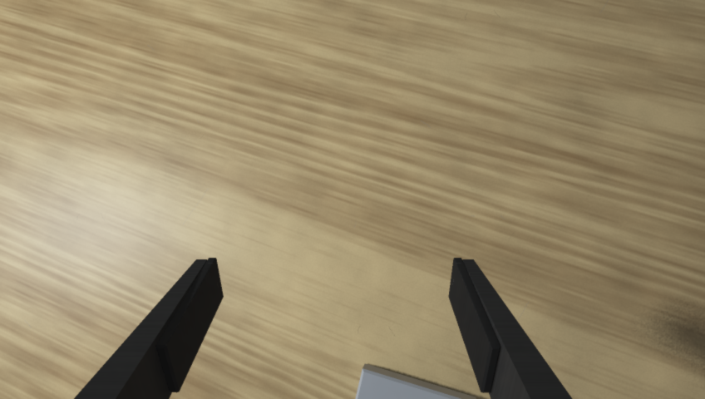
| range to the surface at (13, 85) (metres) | 0.34 |
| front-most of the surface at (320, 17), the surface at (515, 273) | surface at (515, 273) |
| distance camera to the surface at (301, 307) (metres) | 0.27 |
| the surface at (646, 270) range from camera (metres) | 0.24 |
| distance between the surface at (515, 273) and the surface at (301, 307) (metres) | 0.15 |
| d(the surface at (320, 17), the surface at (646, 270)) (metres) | 0.29 |
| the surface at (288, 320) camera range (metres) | 0.27 |
